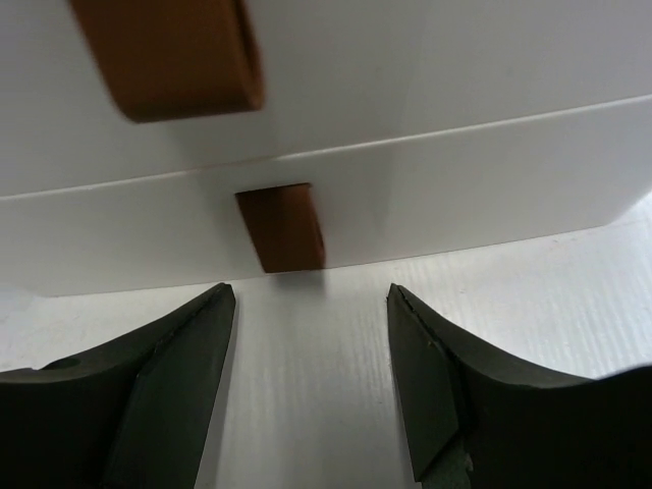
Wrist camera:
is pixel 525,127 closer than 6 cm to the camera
No.
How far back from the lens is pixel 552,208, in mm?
I'd say 130 mm.
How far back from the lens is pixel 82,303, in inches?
I'd say 6.5 in.
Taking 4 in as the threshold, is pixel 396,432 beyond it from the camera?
Yes.
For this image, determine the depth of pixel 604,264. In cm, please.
About 14.3 cm.
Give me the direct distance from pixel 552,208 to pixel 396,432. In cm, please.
About 9.0 cm, straight-line.
